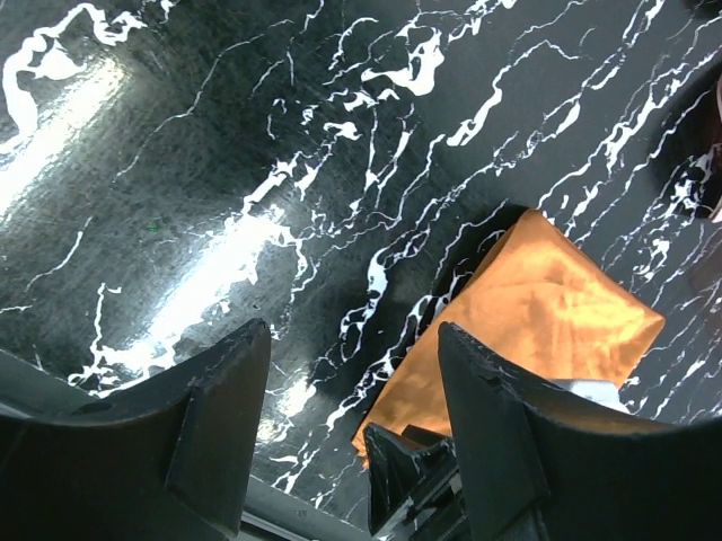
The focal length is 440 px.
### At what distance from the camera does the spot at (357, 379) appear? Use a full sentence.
From the look of it, the spot at (357, 379) is 13.3 in from the camera.

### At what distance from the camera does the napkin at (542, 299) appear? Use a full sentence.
From the look of it, the napkin at (542, 299) is 14.5 in from the camera.

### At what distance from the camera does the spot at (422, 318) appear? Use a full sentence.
From the look of it, the spot at (422, 318) is 13.4 in from the camera.

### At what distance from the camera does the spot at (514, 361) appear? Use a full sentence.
From the look of it, the spot at (514, 361) is 15.2 in from the camera.

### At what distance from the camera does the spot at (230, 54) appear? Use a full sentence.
From the look of it, the spot at (230, 54) is 9.3 in from the camera.

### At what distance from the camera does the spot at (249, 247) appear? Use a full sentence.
From the look of it, the spot at (249, 247) is 10.8 in from the camera.

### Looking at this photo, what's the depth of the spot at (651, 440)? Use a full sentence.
From the look of it, the spot at (651, 440) is 1.7 in from the camera.

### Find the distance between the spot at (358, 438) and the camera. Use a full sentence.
From where the picture was taken, the spot at (358, 438) is about 13.9 in away.

